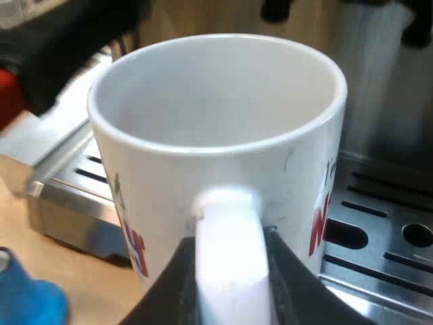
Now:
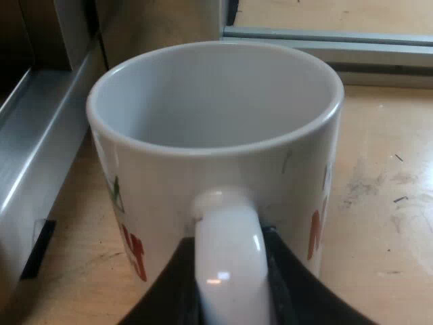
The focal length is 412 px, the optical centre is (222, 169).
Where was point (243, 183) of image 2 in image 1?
moved
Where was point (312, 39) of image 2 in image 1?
out of view
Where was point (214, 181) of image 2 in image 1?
moved
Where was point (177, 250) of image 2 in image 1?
on the gripper
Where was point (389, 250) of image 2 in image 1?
out of view
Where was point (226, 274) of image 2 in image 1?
moved
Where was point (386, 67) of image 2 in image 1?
out of view
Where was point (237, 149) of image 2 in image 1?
moved
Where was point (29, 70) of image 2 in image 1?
out of view
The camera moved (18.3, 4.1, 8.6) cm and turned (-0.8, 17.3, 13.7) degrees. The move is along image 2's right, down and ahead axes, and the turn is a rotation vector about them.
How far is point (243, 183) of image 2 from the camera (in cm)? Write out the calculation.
In image 1: it moved, so can't triangulate
Depth by eye ≈ 11.1 cm
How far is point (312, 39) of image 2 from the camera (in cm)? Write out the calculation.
In image 1: out of view, so can't triangulate
Depth by eye ≈ 32.0 cm
